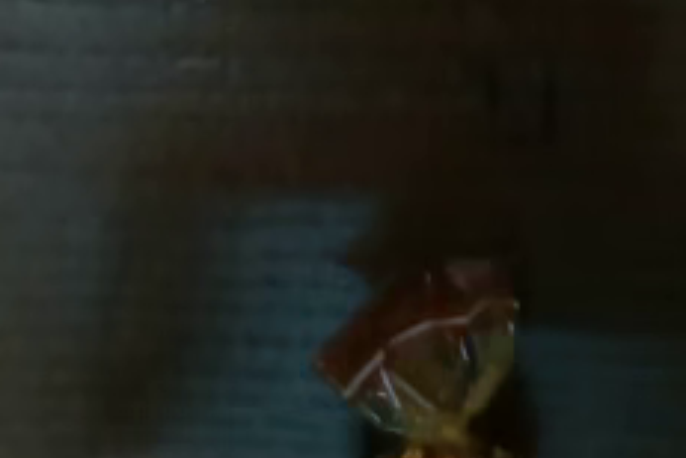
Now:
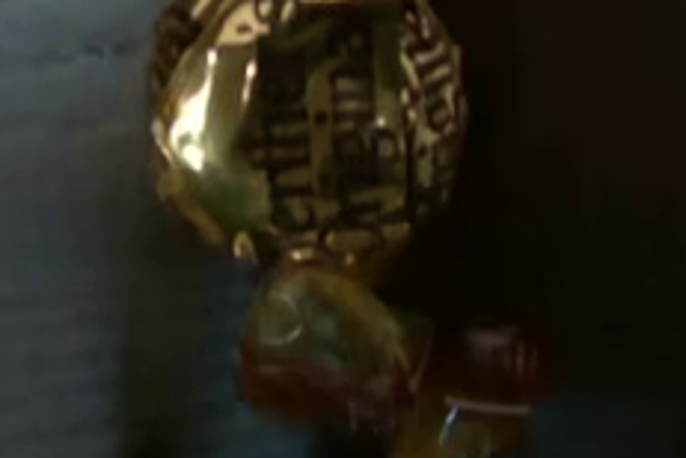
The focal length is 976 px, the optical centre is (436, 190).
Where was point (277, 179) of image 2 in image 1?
moved
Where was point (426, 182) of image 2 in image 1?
moved
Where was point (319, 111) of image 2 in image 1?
moved
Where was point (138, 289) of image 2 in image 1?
moved
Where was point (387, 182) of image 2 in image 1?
moved
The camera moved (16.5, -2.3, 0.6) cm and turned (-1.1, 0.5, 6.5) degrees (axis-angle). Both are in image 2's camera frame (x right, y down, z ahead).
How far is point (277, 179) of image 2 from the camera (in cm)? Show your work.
Same point in image 1: it moved, so can't triangulate
Depth ≈ 6.5 cm
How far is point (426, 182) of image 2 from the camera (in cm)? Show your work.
Same point in image 1: it moved, so can't triangulate
Depth ≈ 6.8 cm
